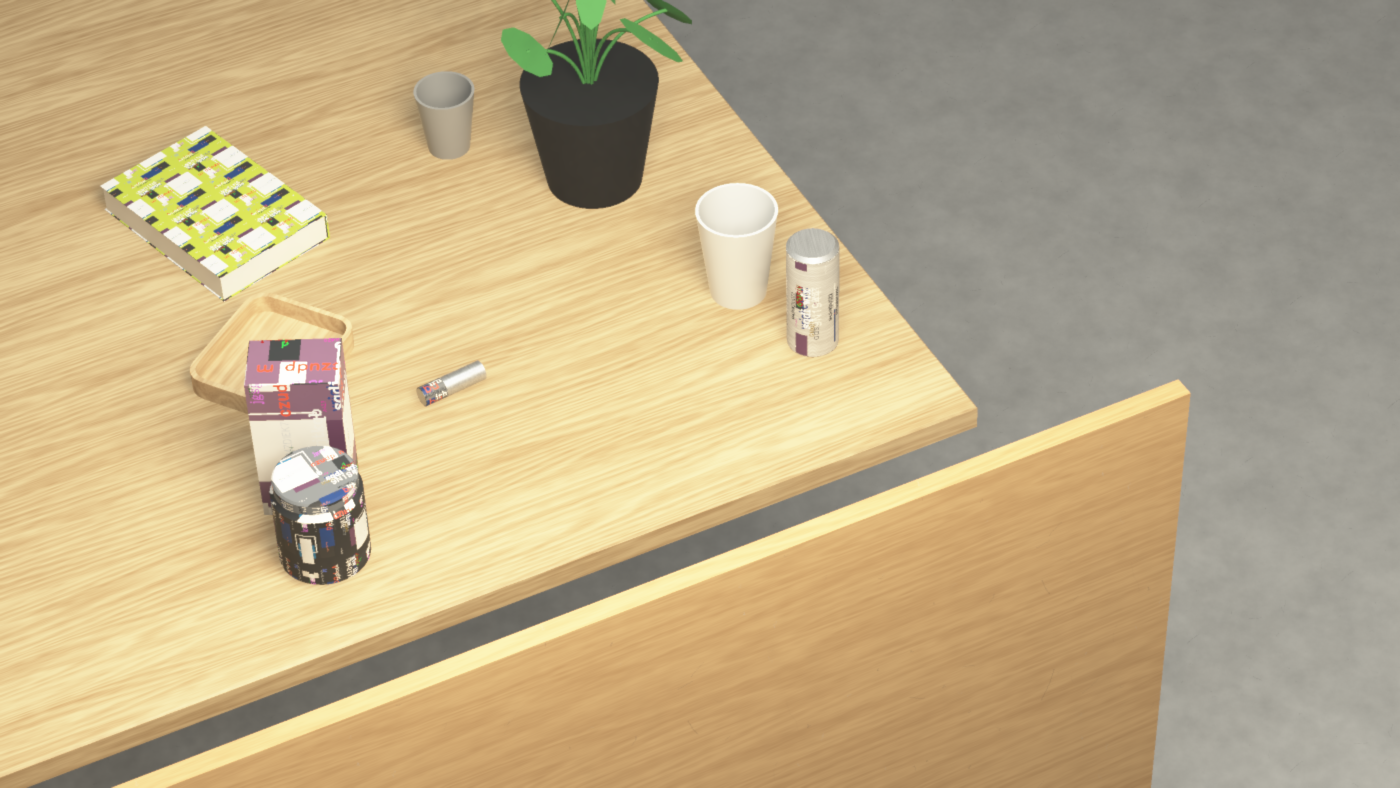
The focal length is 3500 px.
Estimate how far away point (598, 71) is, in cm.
365.7
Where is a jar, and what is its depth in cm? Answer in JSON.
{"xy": [320, 515], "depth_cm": 326.6}
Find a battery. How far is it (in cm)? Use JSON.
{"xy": [451, 383], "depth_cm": 350.3}
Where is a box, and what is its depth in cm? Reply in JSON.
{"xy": [296, 401], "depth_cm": 329.5}
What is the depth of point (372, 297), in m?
3.62
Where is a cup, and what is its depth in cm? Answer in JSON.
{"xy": [737, 242], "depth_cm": 351.9}
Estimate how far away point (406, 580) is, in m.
3.33
